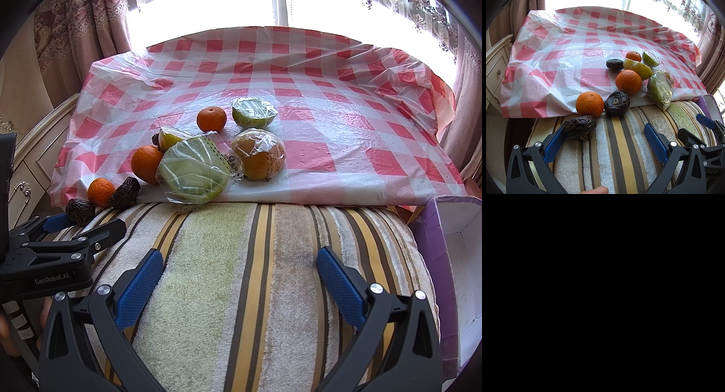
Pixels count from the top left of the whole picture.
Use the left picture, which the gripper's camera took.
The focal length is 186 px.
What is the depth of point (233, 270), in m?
0.10
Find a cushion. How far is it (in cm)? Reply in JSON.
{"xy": [241, 271], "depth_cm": 9.9}
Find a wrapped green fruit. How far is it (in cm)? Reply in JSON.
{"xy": [194, 175], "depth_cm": 15.1}
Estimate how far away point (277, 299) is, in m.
0.09
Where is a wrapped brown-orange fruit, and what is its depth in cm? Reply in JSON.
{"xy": [259, 154], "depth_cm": 16.8}
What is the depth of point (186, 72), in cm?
46.4
